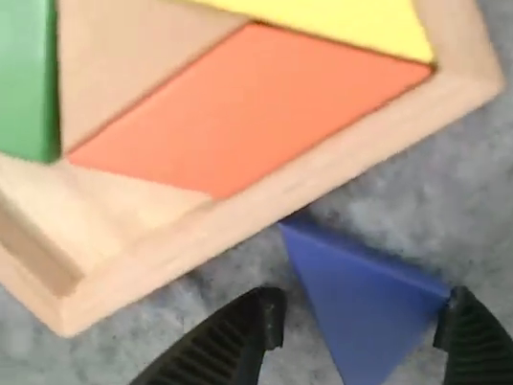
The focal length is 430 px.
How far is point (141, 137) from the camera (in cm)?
8.7
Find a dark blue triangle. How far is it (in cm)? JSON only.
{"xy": [368, 303], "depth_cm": 10.4}
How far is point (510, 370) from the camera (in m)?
0.088
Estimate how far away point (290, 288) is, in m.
0.113
